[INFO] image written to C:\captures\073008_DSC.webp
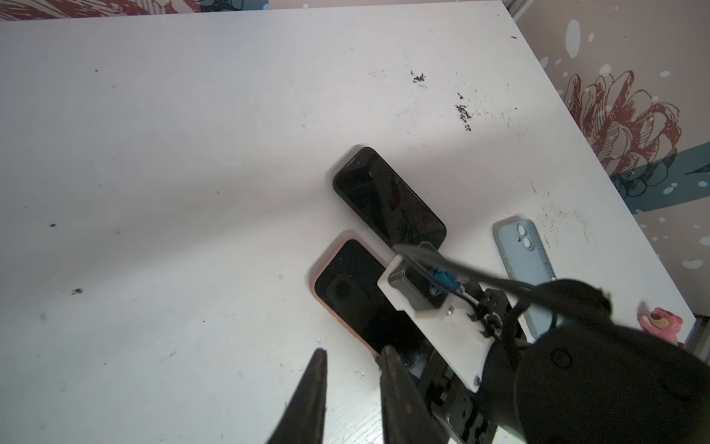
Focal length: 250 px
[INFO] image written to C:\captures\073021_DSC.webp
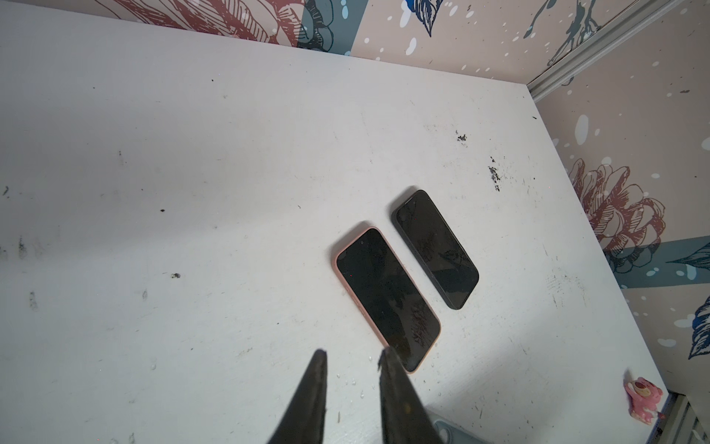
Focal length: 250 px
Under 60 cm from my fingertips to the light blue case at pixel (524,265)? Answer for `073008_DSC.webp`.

Yes.

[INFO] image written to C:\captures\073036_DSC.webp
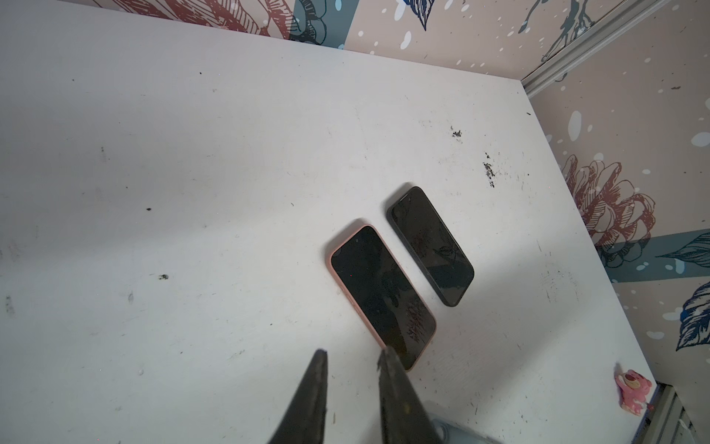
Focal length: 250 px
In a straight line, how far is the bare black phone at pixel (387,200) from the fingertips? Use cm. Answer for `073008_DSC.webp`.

22.4 cm.

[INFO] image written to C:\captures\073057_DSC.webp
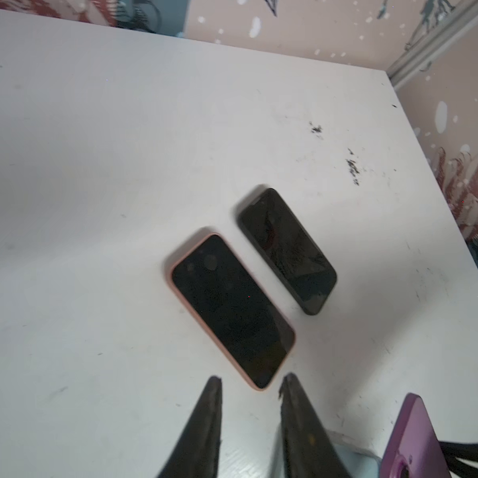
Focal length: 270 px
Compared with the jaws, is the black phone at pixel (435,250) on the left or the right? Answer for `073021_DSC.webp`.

Right.

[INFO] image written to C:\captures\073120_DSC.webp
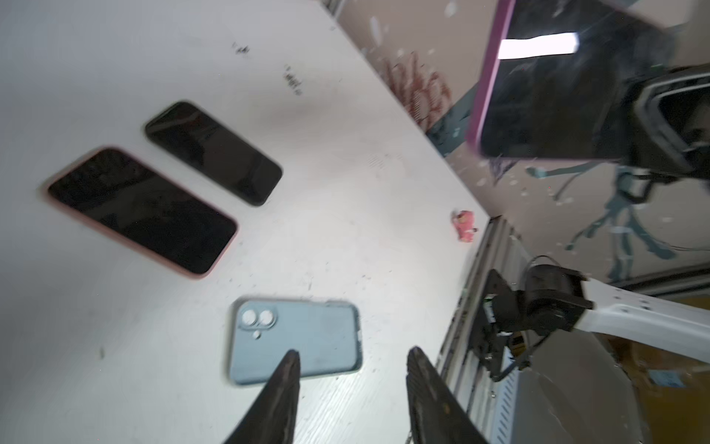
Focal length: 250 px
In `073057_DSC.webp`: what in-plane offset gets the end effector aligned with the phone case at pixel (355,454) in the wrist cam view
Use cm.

12.1 cm to the right and 26.0 cm down.

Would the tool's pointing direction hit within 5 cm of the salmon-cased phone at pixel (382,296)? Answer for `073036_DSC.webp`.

No.

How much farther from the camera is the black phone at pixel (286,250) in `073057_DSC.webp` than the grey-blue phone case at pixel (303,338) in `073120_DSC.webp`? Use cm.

4.7 cm.

